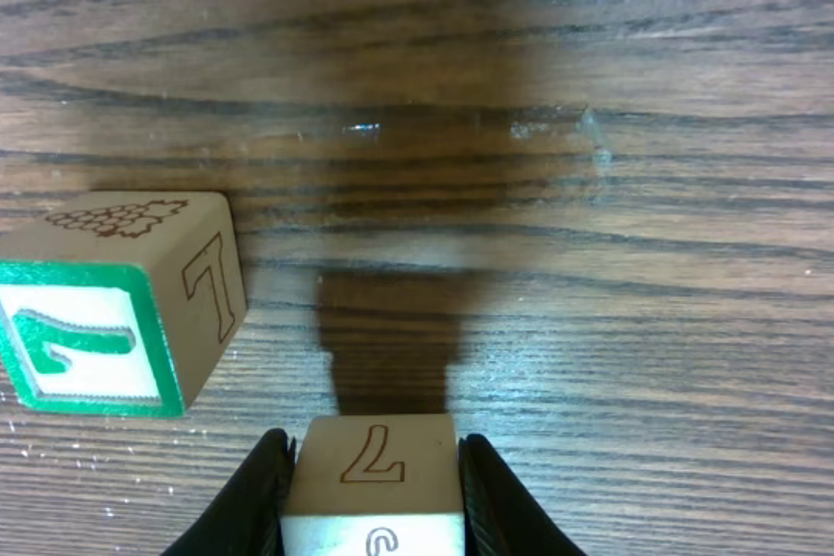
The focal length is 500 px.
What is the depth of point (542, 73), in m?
0.08
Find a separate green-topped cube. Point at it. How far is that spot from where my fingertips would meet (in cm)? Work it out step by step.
Where the fingertips would meet: pixel (391, 460), depth ≈ 9.5 cm
Separate green-topped cube: pixel (107, 286), depth ≈ 7.2 cm
Ahead = object depth - fingertip depth = 7.2 - 9.5 = -2.3 cm
Right of the fingertips ≈ -4.1 cm
Down from the fingertips ≈ -3.3 cm
Straight-line distance = sqrt(ahead^2 + right^2 + down^2) = sqrt((-2.3)^2 + (-4.1)^2 + (-3.3)^2) = 5.7 cm
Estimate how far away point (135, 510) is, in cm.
14.4
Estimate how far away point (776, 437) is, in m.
0.11
